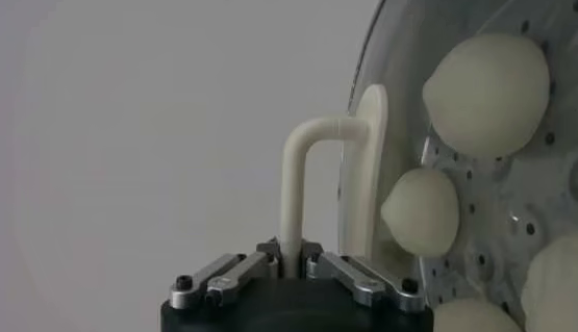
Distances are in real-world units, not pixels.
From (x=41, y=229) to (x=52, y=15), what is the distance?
32.7 centimetres

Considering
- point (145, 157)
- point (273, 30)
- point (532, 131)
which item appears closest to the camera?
point (532, 131)

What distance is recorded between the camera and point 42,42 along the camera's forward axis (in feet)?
1.56

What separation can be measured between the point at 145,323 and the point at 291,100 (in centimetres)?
44.9

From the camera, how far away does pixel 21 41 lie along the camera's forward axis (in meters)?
0.47

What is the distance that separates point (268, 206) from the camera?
547mm

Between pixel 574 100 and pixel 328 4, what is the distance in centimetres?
37.1

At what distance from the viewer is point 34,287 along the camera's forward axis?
0.54 meters

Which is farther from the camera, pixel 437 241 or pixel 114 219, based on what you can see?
pixel 114 219

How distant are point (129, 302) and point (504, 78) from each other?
61.0cm

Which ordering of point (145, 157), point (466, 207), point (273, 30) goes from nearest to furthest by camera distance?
1. point (466, 207)
2. point (273, 30)
3. point (145, 157)

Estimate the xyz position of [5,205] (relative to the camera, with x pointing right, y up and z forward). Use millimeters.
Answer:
(-443, -62, 512)

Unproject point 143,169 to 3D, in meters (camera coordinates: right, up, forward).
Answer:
(-0.230, -0.005, 0.529)

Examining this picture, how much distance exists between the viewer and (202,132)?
52.2cm

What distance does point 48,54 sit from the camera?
0.48m

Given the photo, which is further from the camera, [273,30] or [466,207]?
[273,30]

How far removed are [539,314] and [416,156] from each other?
181 mm

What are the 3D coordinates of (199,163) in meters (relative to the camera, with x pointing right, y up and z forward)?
(-0.141, 0.003, 0.533)

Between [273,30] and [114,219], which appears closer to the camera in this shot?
[273,30]

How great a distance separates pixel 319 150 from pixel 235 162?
0.13 m

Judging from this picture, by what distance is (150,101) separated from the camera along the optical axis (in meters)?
0.50

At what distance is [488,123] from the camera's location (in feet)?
0.63

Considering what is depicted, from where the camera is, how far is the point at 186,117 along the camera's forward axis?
0.52m
